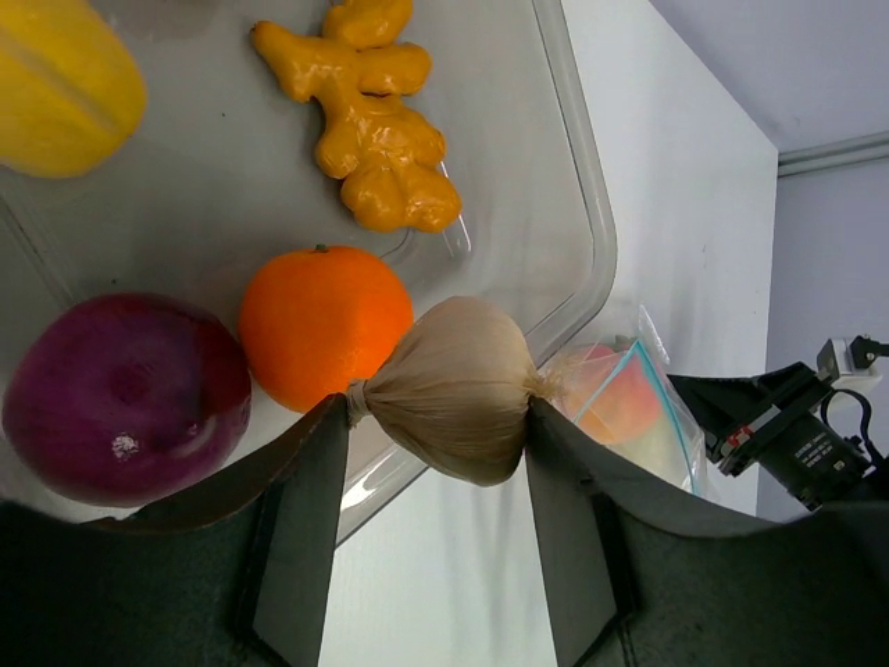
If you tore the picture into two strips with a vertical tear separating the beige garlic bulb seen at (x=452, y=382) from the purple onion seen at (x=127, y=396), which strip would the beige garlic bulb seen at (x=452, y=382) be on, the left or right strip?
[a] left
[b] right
b
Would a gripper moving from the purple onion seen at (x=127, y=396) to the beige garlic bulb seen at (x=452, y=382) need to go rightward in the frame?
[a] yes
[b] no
a
